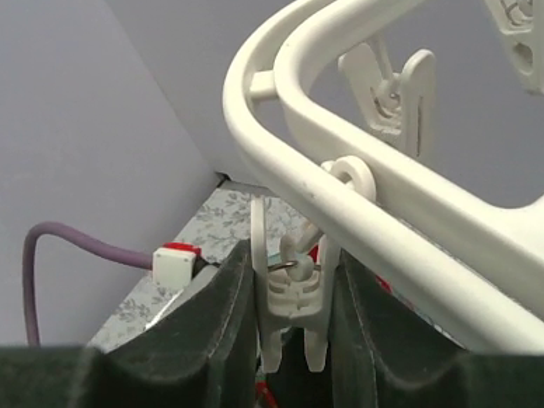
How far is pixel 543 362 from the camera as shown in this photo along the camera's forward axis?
3.3 centimetres

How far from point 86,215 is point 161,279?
631mm

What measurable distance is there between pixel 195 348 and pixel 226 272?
38 millimetres

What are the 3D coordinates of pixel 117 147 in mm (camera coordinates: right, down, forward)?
(-238, -87, 863)

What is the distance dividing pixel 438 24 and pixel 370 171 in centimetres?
49.6

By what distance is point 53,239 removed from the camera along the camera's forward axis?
80.6 centimetres

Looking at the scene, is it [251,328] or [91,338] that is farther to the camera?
[91,338]

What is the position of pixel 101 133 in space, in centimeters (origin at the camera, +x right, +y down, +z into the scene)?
(-25.6, -10.6, 84.1)

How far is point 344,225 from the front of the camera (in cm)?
9.6

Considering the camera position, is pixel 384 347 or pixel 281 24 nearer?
pixel 384 347

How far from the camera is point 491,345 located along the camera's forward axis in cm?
7.9

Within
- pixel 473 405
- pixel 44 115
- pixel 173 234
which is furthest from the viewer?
pixel 173 234

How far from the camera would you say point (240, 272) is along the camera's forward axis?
115 mm

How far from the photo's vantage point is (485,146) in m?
0.62

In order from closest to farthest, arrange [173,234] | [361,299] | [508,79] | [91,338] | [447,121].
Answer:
[361,299] < [508,79] < [447,121] < [91,338] < [173,234]

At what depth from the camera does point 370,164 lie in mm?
103

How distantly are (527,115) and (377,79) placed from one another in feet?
1.59

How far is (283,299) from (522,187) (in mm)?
592

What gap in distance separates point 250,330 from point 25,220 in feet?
2.50

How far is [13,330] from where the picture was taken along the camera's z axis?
0.78 metres

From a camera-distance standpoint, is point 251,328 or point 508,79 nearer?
point 251,328

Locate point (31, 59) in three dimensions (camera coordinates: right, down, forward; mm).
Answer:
(-321, -194, 746)

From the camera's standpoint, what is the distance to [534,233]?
8.1cm
